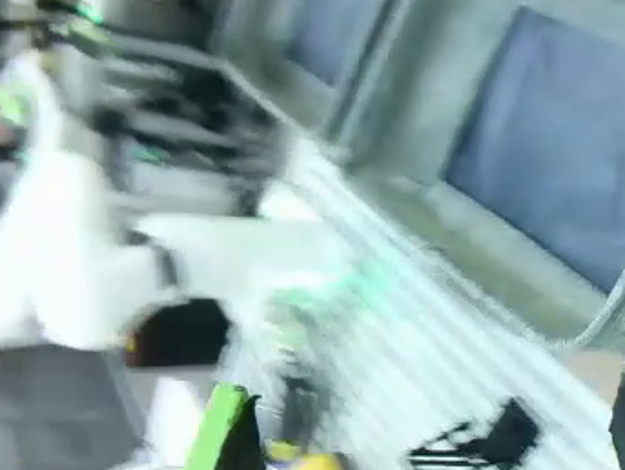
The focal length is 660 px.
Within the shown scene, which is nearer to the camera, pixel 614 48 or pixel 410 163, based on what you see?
pixel 614 48

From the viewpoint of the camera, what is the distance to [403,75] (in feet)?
1.775

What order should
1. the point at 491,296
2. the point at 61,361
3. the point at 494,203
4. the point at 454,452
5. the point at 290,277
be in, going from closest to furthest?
the point at 491,296 → the point at 494,203 → the point at 454,452 → the point at 290,277 → the point at 61,361

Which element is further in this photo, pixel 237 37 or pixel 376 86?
pixel 237 37

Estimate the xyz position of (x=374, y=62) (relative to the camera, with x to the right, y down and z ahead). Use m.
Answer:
(0.048, -0.140, 0.525)

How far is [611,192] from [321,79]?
39.4 centimetres

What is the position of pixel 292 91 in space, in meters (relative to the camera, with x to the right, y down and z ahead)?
(-0.026, -0.168, 0.771)

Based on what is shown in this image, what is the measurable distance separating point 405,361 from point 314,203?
0.293m

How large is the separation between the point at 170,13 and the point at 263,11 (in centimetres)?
153.5

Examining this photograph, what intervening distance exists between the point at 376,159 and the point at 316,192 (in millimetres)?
427

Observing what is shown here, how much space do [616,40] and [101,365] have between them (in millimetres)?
3911

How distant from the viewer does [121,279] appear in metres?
0.774

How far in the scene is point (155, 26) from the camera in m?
2.147

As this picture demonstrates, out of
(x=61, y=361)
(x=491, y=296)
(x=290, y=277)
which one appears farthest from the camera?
(x=61, y=361)

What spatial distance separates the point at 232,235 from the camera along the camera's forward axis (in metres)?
0.889

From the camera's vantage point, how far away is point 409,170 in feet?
1.851

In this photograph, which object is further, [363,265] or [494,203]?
[363,265]

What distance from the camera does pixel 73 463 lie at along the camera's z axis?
3636 millimetres

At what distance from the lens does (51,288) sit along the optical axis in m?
0.743

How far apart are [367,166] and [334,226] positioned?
0.387 meters

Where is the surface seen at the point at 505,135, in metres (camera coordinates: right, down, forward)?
(0.155, -0.081, 0.515)

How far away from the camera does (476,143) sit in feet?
1.778

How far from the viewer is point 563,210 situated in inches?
18.31
